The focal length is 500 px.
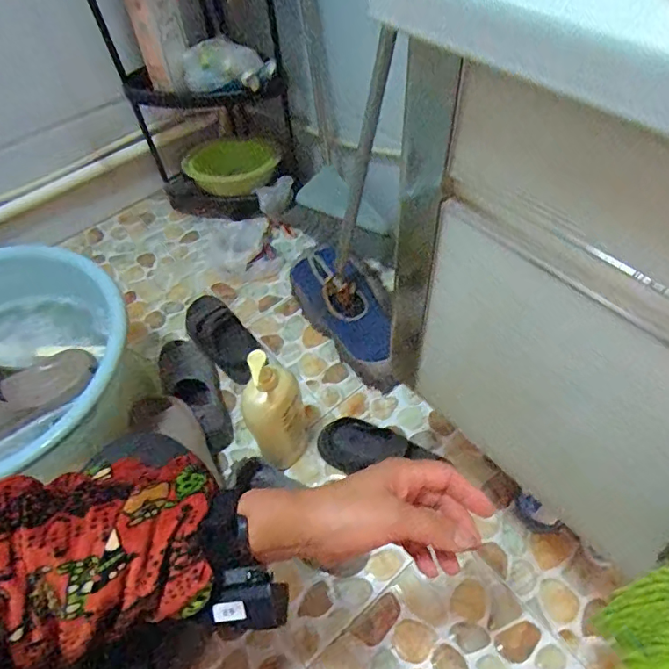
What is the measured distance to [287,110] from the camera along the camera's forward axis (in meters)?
1.219

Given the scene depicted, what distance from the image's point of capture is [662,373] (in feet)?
1.945

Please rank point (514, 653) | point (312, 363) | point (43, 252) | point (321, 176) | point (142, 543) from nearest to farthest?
point (142, 543)
point (514, 653)
point (43, 252)
point (312, 363)
point (321, 176)

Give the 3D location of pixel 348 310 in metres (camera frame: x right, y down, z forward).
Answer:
(0.030, -0.053, 1.106)

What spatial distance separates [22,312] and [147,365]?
10.37 inches

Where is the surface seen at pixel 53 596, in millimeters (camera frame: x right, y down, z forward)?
(-188, 175, 336)

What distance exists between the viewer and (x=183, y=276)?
126.3cm

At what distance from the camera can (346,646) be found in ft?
2.481

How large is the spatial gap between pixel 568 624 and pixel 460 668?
17.7 centimetres

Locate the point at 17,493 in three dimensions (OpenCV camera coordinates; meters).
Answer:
(-0.223, 0.112, 0.353)

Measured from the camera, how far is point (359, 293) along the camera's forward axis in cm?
110.0

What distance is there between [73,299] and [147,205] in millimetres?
601

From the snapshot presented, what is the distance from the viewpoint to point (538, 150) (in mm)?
397

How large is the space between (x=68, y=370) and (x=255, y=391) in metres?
0.306

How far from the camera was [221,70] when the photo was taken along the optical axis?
3.451 ft

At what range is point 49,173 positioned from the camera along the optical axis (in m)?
1.205

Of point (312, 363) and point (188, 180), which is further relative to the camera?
point (188, 180)

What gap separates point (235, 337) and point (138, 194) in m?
0.602

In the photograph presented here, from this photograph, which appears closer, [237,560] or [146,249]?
[237,560]

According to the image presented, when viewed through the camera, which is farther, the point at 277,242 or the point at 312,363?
the point at 277,242

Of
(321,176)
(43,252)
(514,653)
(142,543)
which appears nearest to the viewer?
(142,543)

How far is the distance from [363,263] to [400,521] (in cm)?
80.8

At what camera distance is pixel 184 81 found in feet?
3.575
